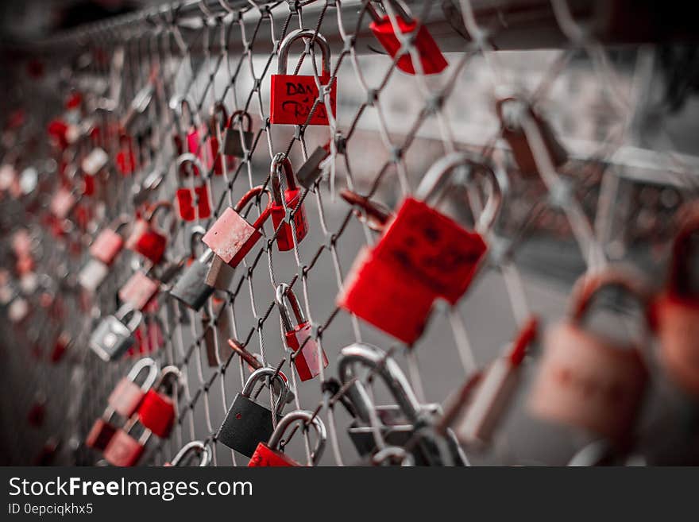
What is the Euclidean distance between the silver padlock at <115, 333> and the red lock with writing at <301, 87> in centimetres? about 39.4 cm
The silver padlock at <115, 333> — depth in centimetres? about 85.3 cm
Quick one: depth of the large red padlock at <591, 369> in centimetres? about 36.8 cm
